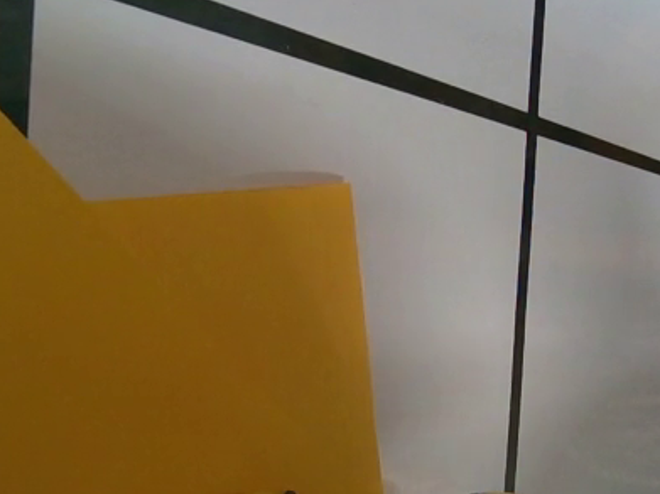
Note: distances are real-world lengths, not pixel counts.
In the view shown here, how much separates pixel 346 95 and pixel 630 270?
10.5 centimetres

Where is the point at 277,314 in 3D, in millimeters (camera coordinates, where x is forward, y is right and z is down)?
(94, -7, 9)

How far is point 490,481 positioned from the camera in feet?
0.43

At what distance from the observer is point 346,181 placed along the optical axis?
0.11m

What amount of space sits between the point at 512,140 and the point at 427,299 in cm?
4.0

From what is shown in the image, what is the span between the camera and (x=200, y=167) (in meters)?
0.09

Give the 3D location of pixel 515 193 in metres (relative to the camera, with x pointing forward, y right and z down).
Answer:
(0.136, 0.038, -0.011)

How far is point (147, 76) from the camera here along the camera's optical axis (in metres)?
0.08

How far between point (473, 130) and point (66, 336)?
83 mm

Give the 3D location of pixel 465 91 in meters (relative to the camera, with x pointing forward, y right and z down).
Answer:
(0.124, 0.025, -0.029)

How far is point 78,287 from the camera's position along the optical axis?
76 mm

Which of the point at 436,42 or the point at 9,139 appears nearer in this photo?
the point at 9,139

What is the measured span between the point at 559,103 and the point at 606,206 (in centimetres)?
3.2

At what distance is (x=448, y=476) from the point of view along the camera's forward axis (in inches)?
4.87

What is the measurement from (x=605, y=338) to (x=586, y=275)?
19 millimetres

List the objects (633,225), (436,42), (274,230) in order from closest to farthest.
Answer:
1. (274,230)
2. (436,42)
3. (633,225)

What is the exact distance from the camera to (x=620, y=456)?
170mm

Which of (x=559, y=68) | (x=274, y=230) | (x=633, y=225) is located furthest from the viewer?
(x=633, y=225)

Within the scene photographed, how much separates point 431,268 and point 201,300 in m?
0.05

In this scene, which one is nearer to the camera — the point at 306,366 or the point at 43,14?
the point at 43,14

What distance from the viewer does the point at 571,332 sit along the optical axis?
0.15 metres

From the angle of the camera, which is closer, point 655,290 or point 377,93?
point 377,93

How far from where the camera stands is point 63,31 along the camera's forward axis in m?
0.08
